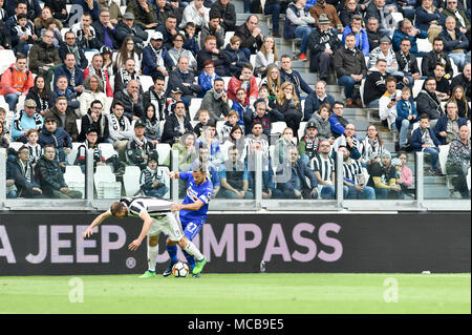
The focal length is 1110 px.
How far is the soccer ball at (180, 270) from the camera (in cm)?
1671.9
